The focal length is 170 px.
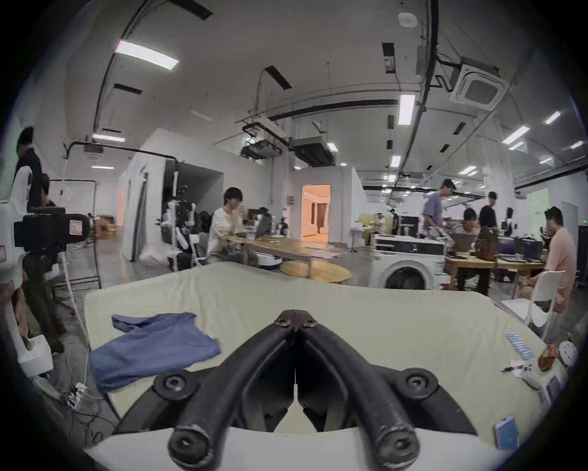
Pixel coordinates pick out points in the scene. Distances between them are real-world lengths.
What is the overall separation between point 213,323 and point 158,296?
34.8 cm

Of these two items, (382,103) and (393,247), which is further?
(382,103)

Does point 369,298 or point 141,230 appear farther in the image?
point 141,230

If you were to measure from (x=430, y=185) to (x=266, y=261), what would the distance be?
8.693 m

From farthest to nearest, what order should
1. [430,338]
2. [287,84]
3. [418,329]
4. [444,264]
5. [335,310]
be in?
[287,84], [444,264], [335,310], [418,329], [430,338]

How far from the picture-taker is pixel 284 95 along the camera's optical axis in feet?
15.165

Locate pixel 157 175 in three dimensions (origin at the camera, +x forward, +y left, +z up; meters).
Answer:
(3.015, 3.115, 1.378)

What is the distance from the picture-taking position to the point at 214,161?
4433 mm

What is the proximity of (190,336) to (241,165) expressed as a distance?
576.0 centimetres

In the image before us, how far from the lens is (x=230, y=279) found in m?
0.979

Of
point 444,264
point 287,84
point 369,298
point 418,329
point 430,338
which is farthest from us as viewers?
point 287,84

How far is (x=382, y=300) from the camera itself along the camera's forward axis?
76.9 centimetres

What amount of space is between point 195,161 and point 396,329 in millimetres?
5100

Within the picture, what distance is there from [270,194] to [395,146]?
630.5cm

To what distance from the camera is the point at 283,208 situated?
6.318 metres

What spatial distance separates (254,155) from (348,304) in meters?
6.334

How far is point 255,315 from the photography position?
0.617 meters

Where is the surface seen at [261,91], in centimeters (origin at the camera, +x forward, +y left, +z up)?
(438.5, 107.3, 475.2)

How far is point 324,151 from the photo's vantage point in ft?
16.977

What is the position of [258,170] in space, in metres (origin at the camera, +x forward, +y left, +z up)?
(6.004, 1.303, 2.366)

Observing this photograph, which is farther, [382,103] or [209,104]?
[209,104]

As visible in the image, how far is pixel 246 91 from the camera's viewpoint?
14.242 ft

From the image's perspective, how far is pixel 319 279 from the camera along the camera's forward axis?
61.83 inches
